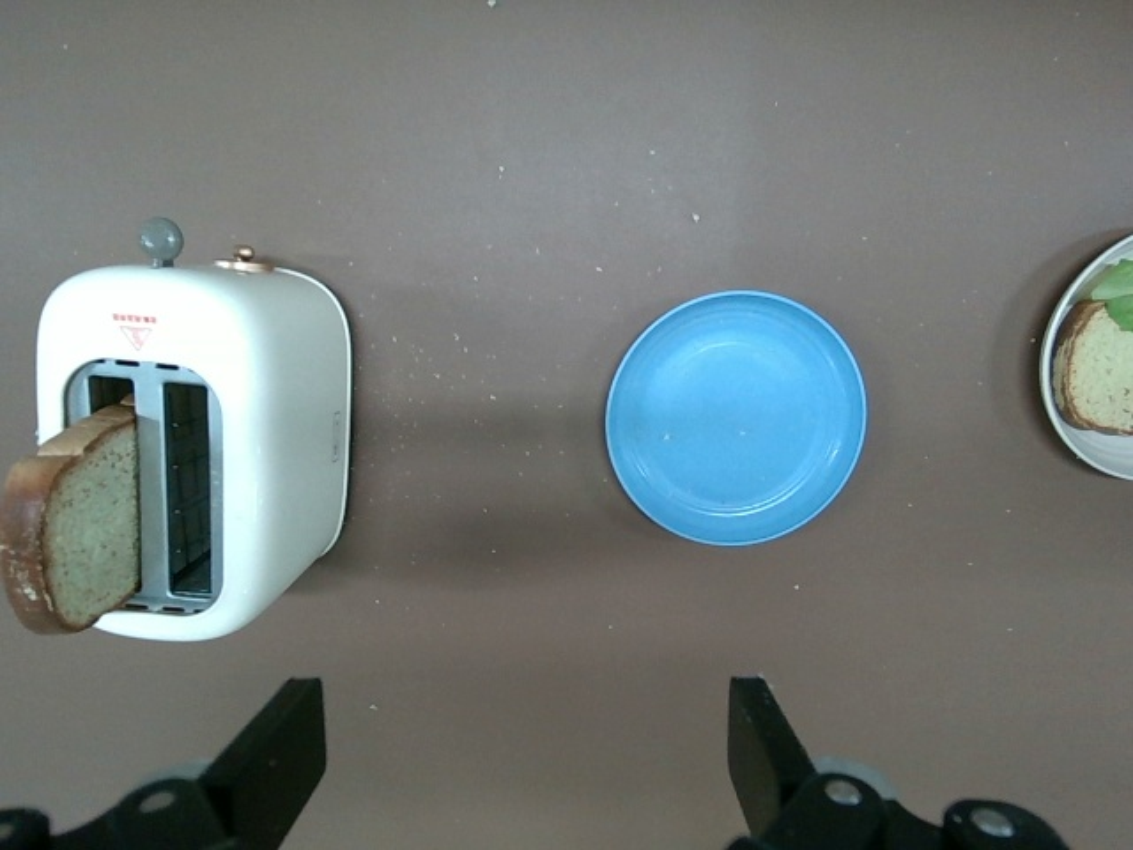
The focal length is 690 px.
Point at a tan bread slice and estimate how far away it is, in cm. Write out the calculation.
Pixel: (68, 509)
Edges: (69, 427), (69, 631)
Apparent size = 631 - 427 = 204 px
Actual size: about 10.4 cm
Distance = focal length * actual size / apparent size = 690 * 10.4 / 204 = 35.2 cm
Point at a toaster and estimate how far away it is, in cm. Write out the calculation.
Pixel: (231, 349)
Edges: (187, 640), (196, 268)
Apparent size = sqrt((196 - 187)^2 + (640 - 268)^2) = 372 px
Actual size: about 21.8 cm
Distance = focal length * actual size / apparent size = 690 * 21.8 / 372 = 40.4 cm
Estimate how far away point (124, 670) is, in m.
0.591
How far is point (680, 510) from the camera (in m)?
0.548
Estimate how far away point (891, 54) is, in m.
0.492
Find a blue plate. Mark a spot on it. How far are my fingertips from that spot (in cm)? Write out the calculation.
Where the fingertips would meet: pixel (529, 692), depth: about 16.4 cm
Blue plate: pixel (737, 397), depth: about 53.6 cm
Ahead = object depth - fingertip depth = 53.6 - 16.4 = 37.2 cm
Right of the fingertips: about 13.9 cm
Down from the fingertips: about -9.0 cm
Straight-line distance = sqrt(ahead^2 + right^2 + down^2) = sqrt(37.2^2 + 13.9^2 + (-9.0)^2) = 40.7 cm
